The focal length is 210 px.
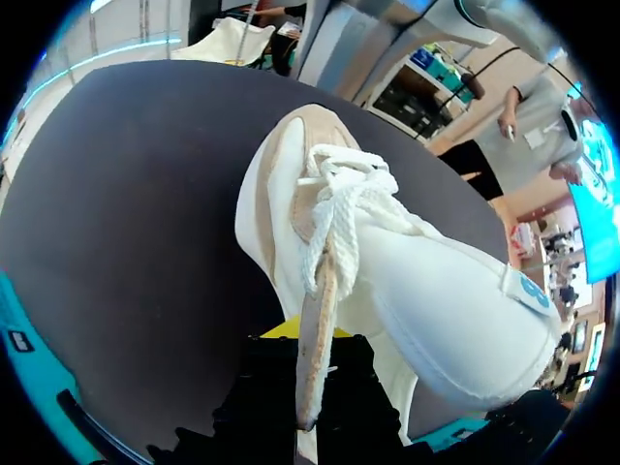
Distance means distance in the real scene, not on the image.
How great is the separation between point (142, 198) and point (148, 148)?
85mm

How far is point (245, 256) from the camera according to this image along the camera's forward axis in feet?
0.72

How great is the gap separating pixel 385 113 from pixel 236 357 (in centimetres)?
201.1

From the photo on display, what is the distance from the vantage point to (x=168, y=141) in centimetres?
22.4

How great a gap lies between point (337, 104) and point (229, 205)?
1.016ft

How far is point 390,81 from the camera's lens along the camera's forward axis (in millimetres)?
1287

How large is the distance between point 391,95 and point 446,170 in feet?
4.72

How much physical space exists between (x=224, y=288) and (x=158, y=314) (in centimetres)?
8.6

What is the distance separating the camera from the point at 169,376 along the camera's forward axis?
0.15m

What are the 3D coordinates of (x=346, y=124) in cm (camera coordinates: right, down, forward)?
(7.2, -21.2, 33.9)

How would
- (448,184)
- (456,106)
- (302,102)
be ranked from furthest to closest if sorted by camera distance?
1. (456,106)
2. (448,184)
3. (302,102)

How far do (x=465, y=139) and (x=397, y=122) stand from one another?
147.0 cm

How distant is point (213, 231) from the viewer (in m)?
0.21

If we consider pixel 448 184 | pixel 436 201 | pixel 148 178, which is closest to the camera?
pixel 148 178

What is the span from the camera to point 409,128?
160.1 cm

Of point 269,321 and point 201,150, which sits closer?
point 269,321

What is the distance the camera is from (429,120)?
4.687 feet

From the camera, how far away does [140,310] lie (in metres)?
0.16

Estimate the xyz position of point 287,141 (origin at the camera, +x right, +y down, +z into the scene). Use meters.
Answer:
(-0.014, -0.062, 0.122)

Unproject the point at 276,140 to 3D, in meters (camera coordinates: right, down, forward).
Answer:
(-0.021, -0.065, 0.126)

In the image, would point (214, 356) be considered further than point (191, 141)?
No

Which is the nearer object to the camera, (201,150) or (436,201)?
(201,150)

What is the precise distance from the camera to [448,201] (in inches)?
14.92
